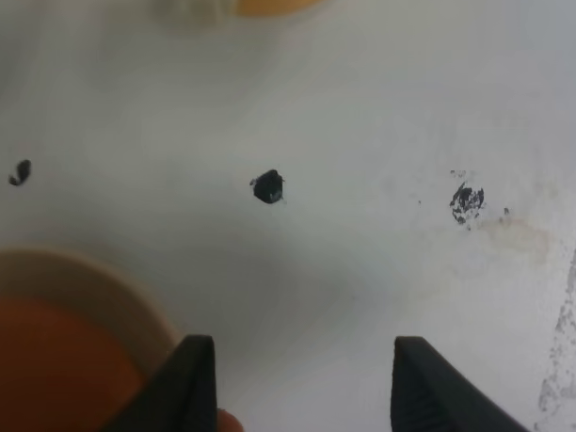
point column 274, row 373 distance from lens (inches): 7.2
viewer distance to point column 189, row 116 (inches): 7.1
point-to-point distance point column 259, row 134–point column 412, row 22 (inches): 2.2
